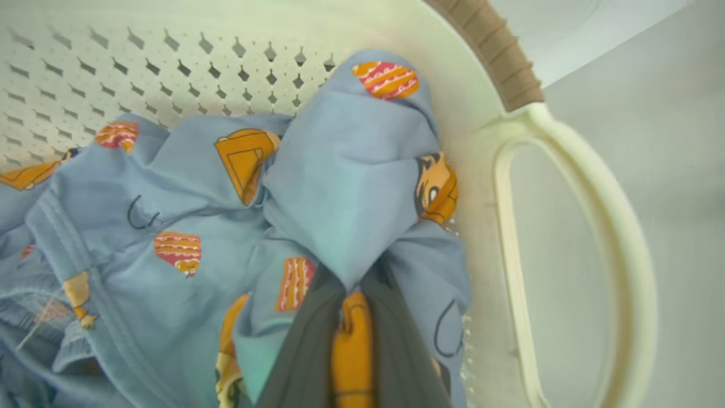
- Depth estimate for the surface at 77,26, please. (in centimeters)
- About 8.8 cm
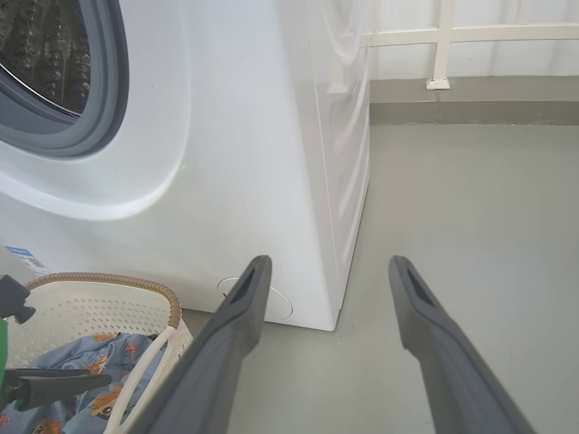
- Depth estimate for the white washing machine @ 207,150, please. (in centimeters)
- About 24.4 cm
